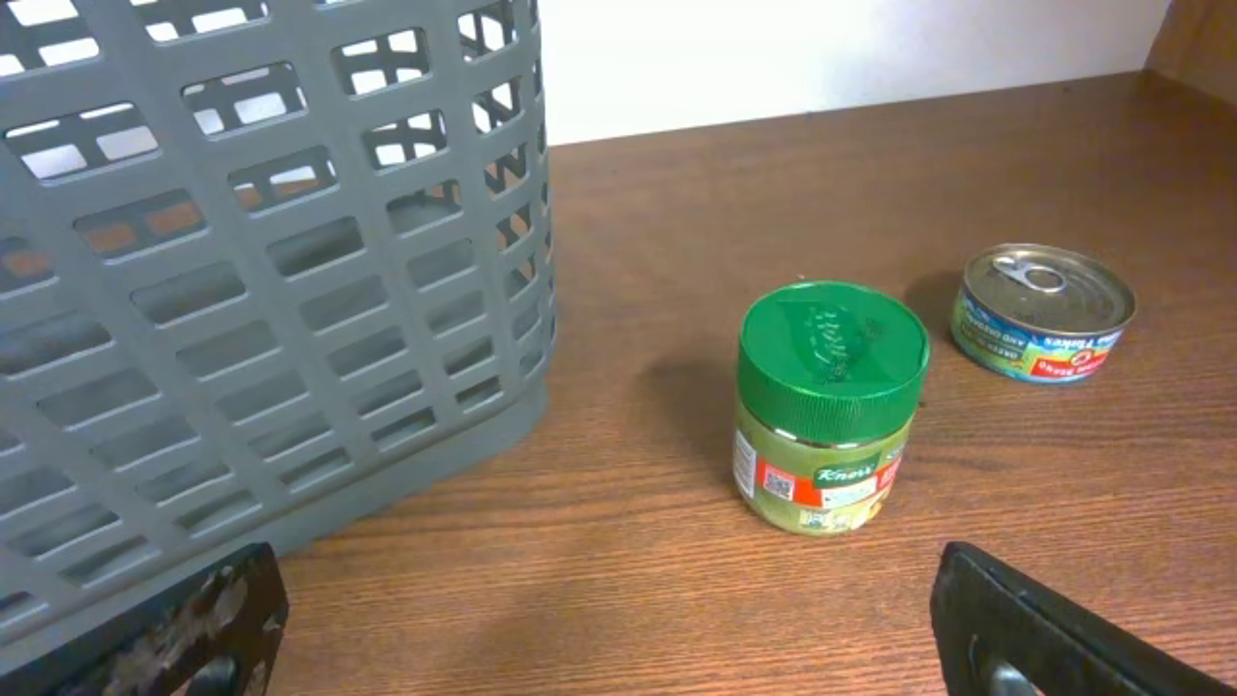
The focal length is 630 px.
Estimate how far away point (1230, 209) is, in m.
0.406
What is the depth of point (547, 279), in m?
0.270
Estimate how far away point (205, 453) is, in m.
0.214
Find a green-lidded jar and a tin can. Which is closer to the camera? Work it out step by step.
Green-lidded jar: pixel (832, 405), depth ~ 20.5 cm
Tin can: pixel (1046, 308), depth ~ 30.4 cm
Depths: 20.5 < 30.4
Closer: green-lidded jar
